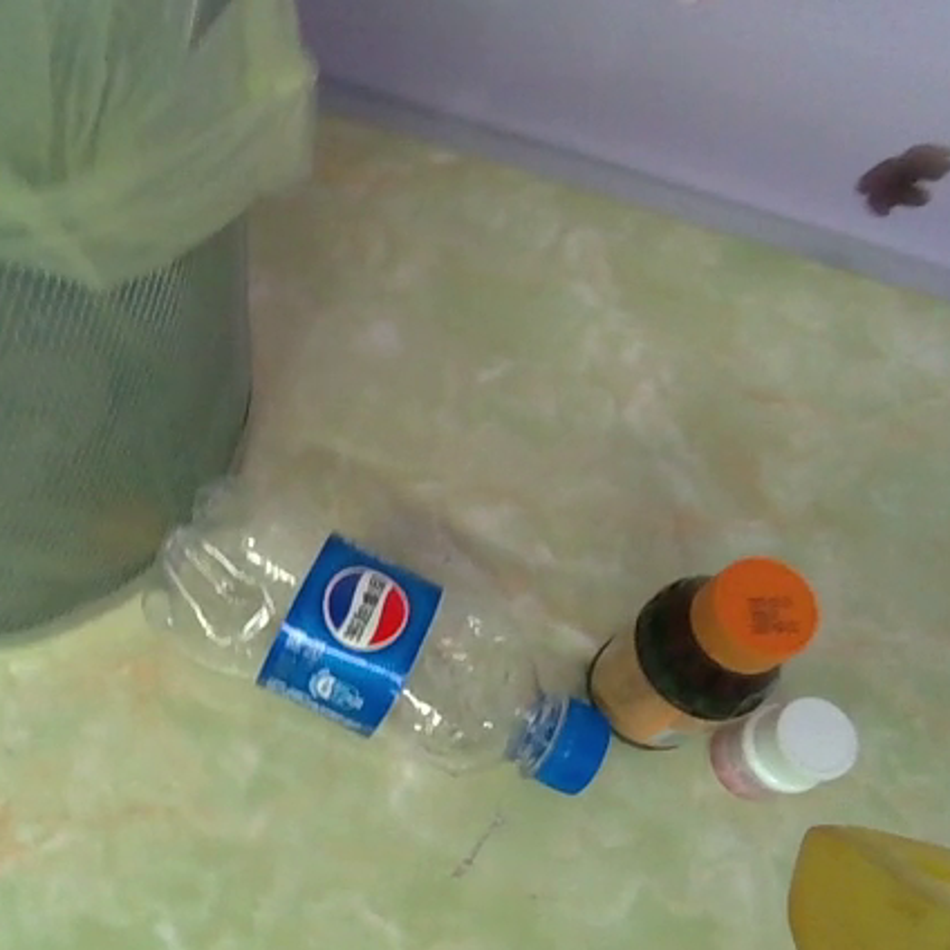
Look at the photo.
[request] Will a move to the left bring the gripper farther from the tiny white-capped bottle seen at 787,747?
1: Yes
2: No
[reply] 1
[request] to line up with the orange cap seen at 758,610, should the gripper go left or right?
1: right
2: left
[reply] 1
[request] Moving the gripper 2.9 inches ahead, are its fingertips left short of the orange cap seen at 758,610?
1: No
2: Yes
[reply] 2
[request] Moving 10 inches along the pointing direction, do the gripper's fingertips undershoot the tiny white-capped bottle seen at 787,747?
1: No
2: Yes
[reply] 1
